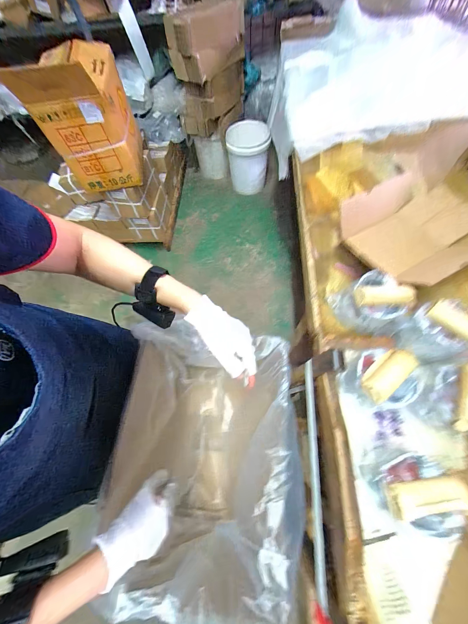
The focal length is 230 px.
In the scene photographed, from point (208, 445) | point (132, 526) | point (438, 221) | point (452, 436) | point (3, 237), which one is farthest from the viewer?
point (208, 445)

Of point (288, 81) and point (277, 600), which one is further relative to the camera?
point (288, 81)

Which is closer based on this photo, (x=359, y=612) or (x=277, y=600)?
(x=359, y=612)

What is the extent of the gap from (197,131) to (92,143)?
86.0 centimetres

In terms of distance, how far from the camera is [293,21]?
117.7cm

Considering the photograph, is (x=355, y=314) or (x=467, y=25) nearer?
(x=355, y=314)

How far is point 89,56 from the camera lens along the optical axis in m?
0.936

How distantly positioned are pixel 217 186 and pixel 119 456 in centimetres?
189.4

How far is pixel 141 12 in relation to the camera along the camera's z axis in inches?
54.22

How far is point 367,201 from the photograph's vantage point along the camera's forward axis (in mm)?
565

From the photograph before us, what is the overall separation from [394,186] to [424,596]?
0.771m

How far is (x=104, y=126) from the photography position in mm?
923

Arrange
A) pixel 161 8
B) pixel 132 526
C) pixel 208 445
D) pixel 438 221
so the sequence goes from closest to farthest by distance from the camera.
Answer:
pixel 132 526, pixel 438 221, pixel 208 445, pixel 161 8

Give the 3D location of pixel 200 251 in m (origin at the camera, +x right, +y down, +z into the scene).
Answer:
(-0.235, -0.424, 1.617)

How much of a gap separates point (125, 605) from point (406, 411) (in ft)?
1.860

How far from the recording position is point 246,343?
1.195 feet

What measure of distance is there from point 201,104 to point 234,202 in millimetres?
582

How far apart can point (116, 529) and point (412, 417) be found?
1.665ft

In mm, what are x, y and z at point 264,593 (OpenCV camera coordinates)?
(49, 450, 369)

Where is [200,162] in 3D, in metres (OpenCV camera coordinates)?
(-0.258, -1.149, 1.772)

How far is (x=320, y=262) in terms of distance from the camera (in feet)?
1.838

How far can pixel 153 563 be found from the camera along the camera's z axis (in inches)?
17.51

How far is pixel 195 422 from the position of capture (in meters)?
0.729
